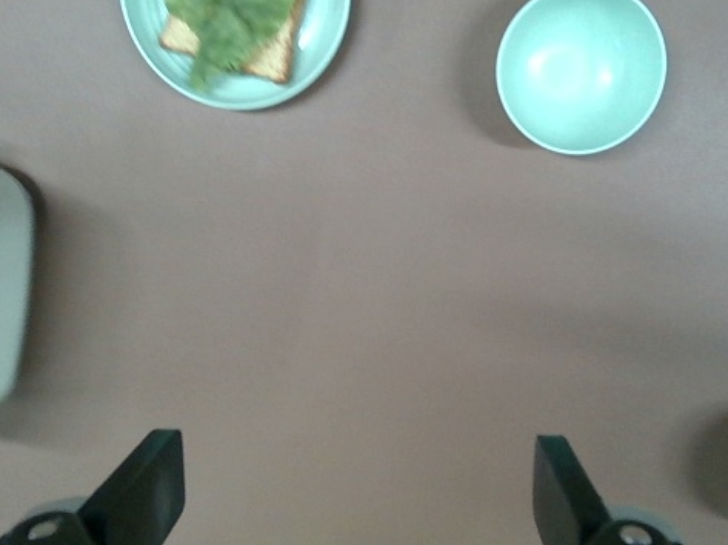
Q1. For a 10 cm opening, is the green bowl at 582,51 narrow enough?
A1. No

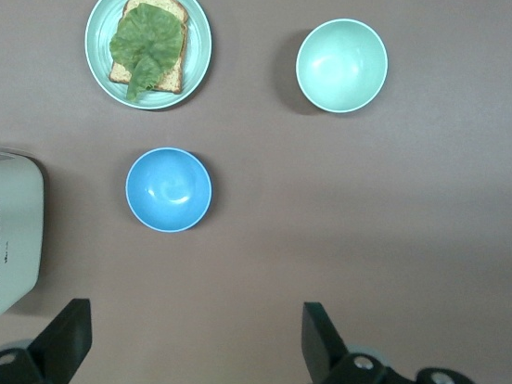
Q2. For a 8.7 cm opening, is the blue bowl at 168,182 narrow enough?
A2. No

